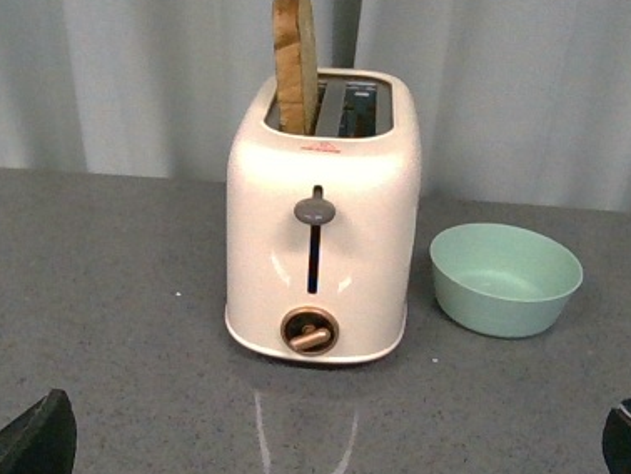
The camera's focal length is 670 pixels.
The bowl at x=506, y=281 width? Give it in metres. Around 0.113 m across.
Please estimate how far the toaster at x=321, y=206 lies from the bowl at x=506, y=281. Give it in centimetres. They're about 26.6 cm apart.
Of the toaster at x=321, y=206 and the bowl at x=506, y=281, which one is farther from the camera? The bowl.
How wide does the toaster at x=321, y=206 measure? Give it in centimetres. Best guess: 12.1 cm.
